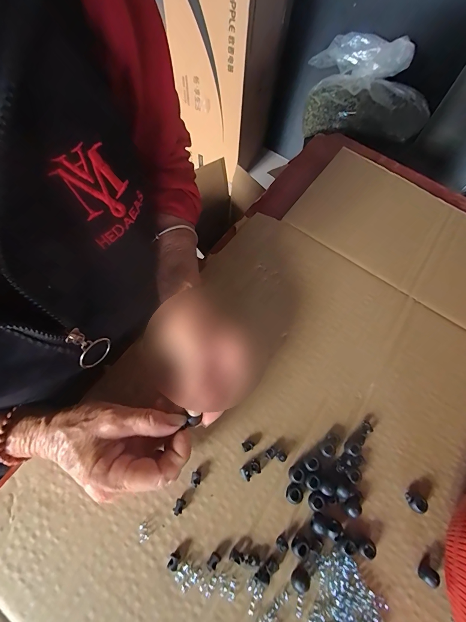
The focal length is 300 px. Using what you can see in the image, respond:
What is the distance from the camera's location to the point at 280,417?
0.304 m

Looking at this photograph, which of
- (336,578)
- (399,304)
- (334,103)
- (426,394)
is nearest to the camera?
(336,578)

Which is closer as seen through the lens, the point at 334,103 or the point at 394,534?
the point at 394,534

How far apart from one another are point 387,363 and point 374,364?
0.058 ft

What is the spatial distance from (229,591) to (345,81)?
1.038m

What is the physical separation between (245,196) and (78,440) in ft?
2.343

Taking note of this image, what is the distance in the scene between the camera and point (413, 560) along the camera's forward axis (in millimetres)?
260

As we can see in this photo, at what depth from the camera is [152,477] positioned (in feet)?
0.707

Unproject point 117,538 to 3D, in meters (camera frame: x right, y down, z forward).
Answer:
(-0.100, 0.196, 0.255)

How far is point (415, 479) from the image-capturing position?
287mm

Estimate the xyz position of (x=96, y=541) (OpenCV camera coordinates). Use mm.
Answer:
(-117, 197, 253)

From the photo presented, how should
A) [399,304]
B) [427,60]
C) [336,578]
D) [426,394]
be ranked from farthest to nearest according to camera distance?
[427,60]
[399,304]
[426,394]
[336,578]

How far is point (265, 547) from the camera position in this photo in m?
0.258

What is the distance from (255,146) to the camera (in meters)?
1.279

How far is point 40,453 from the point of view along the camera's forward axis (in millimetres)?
228

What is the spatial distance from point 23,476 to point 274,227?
394 mm

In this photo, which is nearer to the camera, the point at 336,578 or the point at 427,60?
the point at 336,578

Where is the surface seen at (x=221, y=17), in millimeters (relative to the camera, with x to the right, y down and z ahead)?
(-28, -714, 720)

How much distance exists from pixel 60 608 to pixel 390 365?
1.232 ft

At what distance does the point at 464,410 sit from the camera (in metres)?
0.319

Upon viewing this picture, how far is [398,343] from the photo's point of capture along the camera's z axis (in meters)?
0.351

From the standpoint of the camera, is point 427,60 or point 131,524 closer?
point 131,524

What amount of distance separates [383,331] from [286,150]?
1073 millimetres
